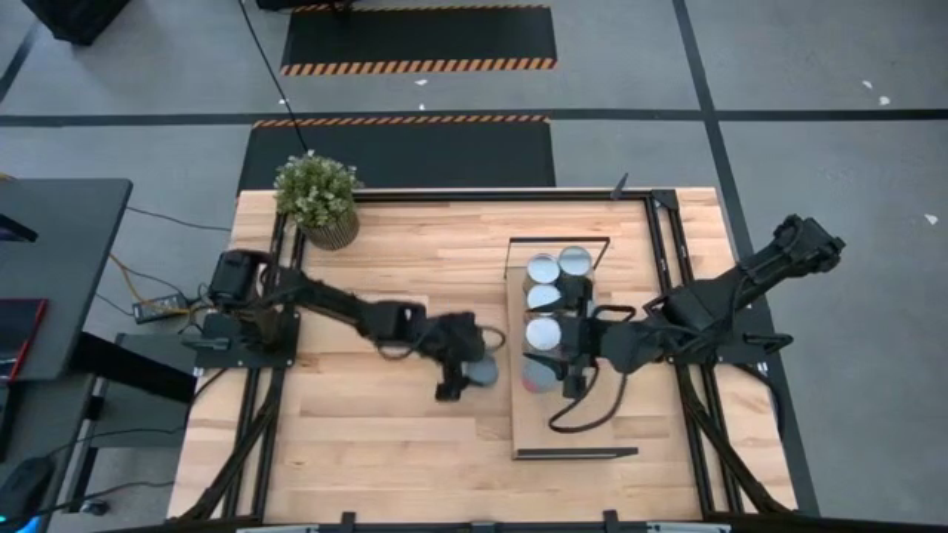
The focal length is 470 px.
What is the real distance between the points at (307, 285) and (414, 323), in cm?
19.4
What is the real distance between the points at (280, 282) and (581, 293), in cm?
44.1
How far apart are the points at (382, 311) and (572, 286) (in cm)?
31.5
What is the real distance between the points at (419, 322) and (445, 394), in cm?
15.3
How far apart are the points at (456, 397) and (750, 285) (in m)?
0.507
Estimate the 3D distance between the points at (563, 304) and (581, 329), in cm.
7.7
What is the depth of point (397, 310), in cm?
81.1
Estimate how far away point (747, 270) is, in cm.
63.8
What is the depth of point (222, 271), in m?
0.677
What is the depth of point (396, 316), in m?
0.806
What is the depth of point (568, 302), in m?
0.714
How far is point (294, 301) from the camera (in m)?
0.694
